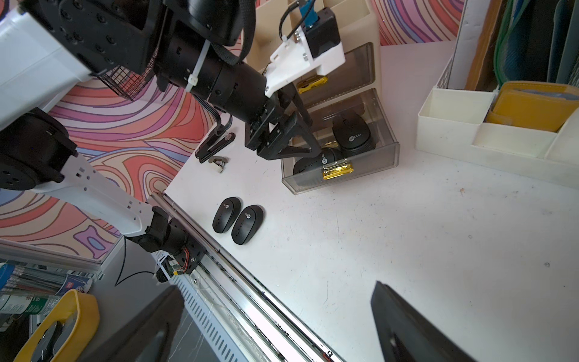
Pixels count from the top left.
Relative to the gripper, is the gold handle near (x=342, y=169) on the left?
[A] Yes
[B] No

B

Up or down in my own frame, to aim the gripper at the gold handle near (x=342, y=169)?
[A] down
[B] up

A

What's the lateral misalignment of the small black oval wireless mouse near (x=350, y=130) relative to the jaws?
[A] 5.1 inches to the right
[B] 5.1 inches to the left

A

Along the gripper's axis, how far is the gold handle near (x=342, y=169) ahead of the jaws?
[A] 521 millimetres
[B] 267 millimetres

B

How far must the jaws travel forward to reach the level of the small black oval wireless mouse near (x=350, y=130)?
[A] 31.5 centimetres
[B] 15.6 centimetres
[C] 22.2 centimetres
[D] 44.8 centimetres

A

